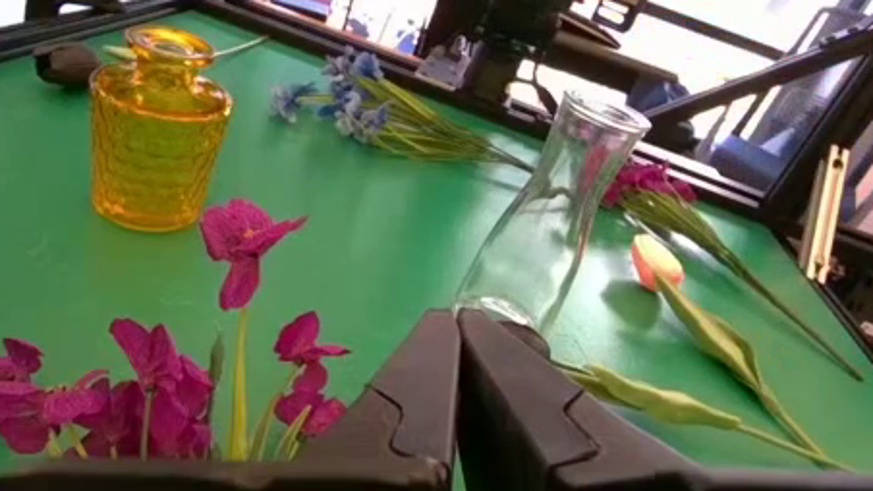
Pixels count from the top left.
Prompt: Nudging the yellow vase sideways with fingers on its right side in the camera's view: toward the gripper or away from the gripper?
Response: away from the gripper

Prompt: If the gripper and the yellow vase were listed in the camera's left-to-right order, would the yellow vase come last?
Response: no

